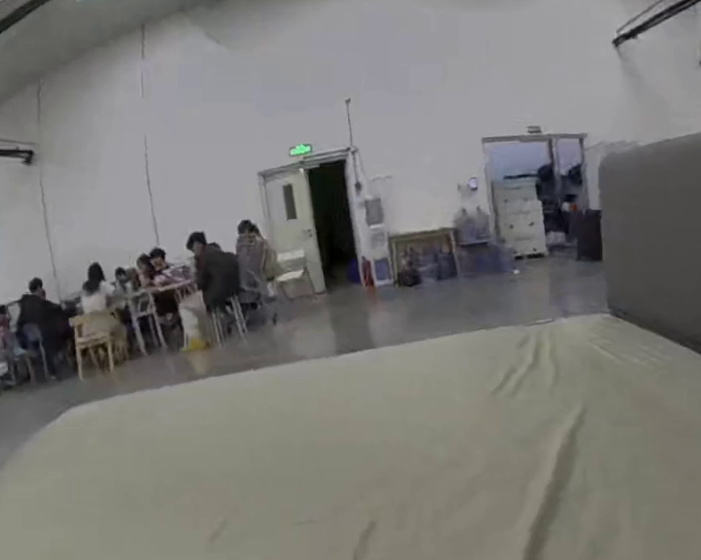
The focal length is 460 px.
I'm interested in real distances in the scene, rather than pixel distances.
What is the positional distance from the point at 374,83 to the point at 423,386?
6.86 metres

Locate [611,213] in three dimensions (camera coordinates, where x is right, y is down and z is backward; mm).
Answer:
(748, -226, -1203)

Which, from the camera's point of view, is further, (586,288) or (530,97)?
(530,97)

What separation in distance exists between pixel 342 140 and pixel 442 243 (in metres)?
2.28

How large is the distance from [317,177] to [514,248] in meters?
3.45

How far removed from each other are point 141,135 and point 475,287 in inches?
240.94

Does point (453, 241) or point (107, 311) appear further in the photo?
point (453, 241)

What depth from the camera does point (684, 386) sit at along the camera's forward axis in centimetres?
67.8

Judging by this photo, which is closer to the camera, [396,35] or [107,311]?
[107,311]

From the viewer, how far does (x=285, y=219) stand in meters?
7.43

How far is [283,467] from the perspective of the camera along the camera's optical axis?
759 millimetres

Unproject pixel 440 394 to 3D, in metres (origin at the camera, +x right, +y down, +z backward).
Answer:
(0.185, 0.241, -0.933)

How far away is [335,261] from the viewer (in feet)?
25.51

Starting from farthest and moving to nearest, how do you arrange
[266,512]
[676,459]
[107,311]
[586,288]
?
[107,311] > [586,288] > [266,512] > [676,459]

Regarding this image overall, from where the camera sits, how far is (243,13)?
7063mm

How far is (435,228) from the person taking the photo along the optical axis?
712.7cm

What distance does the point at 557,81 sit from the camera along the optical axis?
6.67 meters

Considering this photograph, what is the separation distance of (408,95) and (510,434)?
7048 mm

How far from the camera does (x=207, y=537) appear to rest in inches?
23.25

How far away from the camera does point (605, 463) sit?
1.708 feet

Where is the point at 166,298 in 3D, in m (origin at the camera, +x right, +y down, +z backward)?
(-2.282, 0.133, -5.545)

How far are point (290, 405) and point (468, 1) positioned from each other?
7.65 metres

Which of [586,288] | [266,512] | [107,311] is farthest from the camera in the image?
[107,311]
